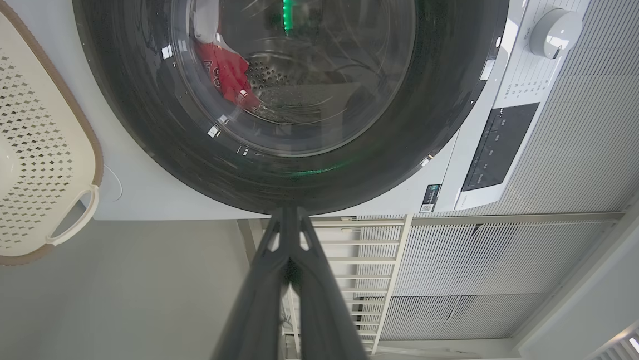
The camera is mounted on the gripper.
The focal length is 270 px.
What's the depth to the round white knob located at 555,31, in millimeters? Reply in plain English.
The round white knob located at 555,31 appears at a camera distance of 312 mm.
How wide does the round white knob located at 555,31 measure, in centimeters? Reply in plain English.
The physical width of the round white knob located at 555,31 comes out to 5 cm.
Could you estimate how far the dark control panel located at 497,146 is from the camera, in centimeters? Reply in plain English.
The dark control panel located at 497,146 is at a depth of 42 cm.
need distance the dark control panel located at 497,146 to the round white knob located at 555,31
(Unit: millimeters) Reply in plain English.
From the dark control panel located at 497,146 to the round white knob located at 555,31 it is 164 mm.
